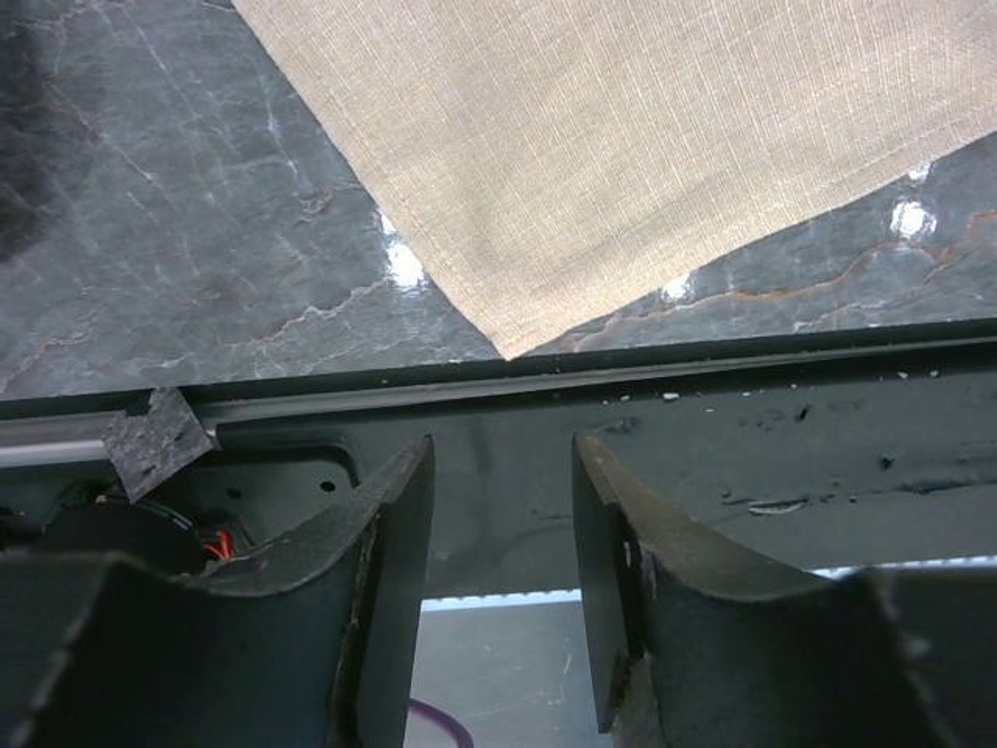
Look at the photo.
**Question:** What forward distance along the gripper's axis separates the fingertips from the plain beige cloth napkin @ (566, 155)? Roughly is fine. Spell it out.
**Answer:** Three inches.

**Question:** Test item: indicate whether the plain beige cloth napkin is located left or right of the gripper.
**Answer:** Right.

